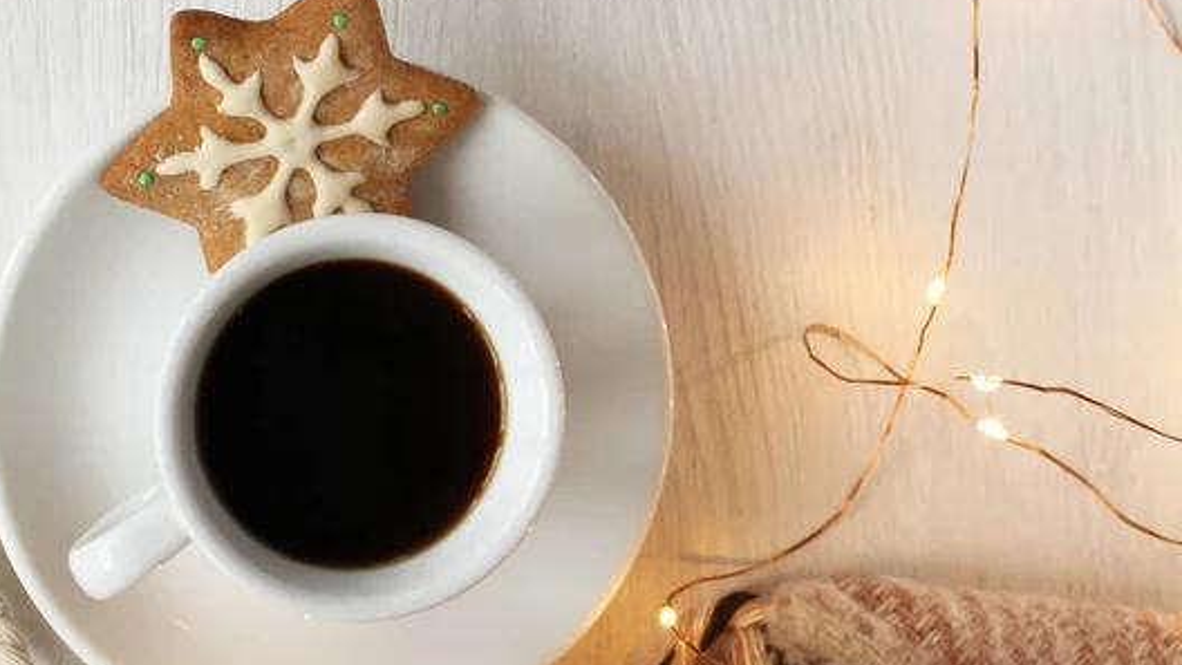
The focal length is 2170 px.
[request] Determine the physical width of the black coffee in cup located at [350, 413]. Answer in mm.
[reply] 66
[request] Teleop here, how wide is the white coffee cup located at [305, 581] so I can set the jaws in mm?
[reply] 80
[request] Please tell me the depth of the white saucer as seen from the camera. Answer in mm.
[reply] 476
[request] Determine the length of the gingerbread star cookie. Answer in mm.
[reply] 77
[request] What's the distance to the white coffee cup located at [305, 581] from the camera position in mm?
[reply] 443
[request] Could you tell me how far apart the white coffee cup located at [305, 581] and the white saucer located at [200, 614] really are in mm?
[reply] 43
